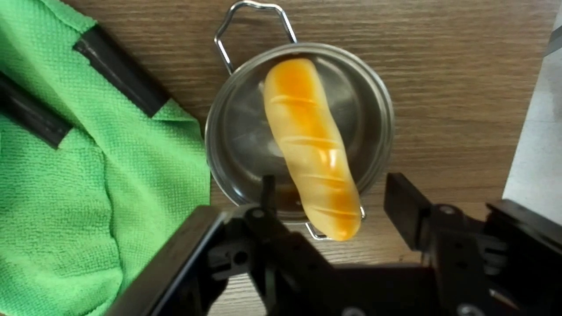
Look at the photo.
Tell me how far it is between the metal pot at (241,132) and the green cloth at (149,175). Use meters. 0.060 meters
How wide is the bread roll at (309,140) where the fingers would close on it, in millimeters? 32 millimeters
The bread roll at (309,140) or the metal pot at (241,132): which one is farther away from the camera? The metal pot
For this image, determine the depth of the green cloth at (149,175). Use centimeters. 18.9 centimeters
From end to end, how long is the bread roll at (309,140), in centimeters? 9.7 centimeters
